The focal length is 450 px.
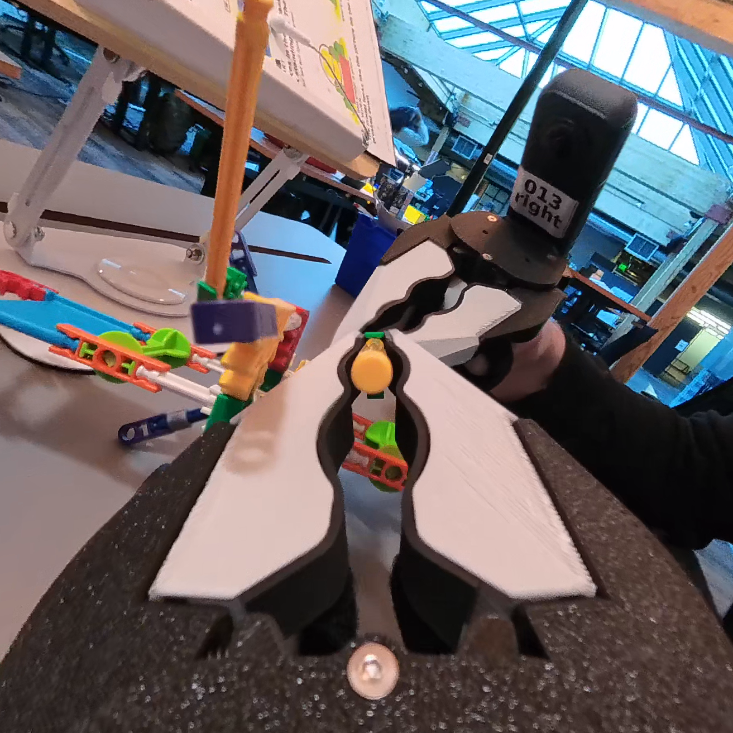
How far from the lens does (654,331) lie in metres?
2.83

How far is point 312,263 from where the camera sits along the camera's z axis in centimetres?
68.1

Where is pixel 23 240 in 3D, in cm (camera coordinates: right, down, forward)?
(-21.2, -7.7, 29.1)

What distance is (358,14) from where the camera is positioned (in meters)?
0.41

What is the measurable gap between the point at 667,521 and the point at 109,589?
46.6 centimetres

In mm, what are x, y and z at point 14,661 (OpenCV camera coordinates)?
(-45, 38, 58)

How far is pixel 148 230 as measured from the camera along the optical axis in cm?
47.1

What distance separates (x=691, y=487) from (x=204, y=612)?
0.45 m

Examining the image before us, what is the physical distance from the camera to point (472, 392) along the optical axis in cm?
10.2

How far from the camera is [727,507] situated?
36.8 cm

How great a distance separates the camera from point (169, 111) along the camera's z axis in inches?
161.52

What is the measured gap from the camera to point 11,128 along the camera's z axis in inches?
116.87

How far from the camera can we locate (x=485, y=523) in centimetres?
7.1

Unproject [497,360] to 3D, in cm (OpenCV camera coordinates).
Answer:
(7.8, -0.3, 26.1)

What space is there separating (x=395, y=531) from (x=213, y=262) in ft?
0.65
